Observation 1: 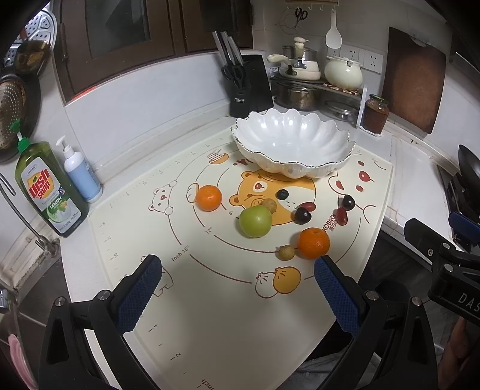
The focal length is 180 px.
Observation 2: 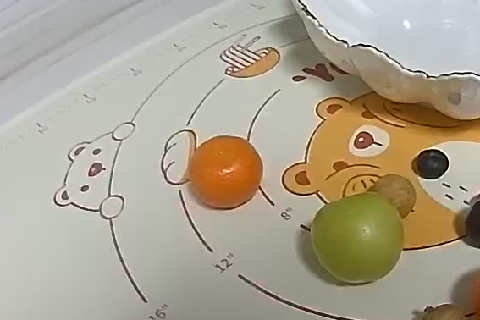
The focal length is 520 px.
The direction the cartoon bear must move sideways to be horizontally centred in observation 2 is left.
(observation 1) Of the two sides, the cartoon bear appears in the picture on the left.
